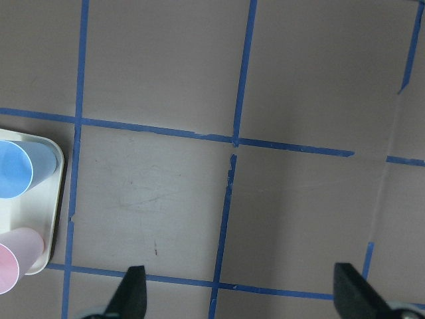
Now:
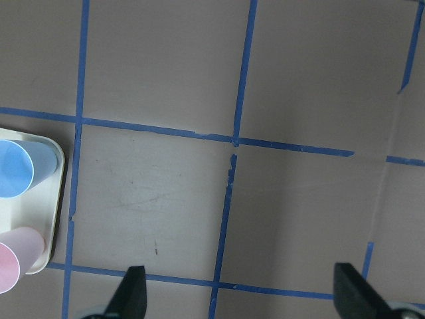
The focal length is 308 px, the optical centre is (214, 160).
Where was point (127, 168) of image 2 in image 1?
[126, 168]
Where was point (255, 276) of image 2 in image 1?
[255, 277]
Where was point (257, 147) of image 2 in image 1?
[257, 148]
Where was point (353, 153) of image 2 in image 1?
[353, 153]
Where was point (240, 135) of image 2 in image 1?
[240, 136]
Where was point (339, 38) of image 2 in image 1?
[338, 38]
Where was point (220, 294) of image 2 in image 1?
[220, 294]
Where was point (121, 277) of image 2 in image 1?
[120, 277]
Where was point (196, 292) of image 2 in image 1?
[196, 293]
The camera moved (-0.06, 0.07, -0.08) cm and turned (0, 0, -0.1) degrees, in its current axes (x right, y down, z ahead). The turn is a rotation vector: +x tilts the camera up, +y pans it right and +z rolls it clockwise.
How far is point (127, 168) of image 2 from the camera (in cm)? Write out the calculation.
Same point in image 1: (126, 168)
Lens distortion: small
Corrected for the turn = (126, 168) rotated by (0, 0, 0.1) degrees = (126, 168)
Shift in x = 126 − 127 = -1 px, too small to triangulate
Depth ≈ 47.7 cm
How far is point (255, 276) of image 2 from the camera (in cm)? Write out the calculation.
Same point in image 1: (255, 277)
Lens distortion: small
Corrected for the turn = (255, 277) rotated by (0, 0, 0.1) degrees = (255, 277)
Shift in y = 277 − 276 = 1 px, too small to triangulate
Depth ≈ 50.6 cm
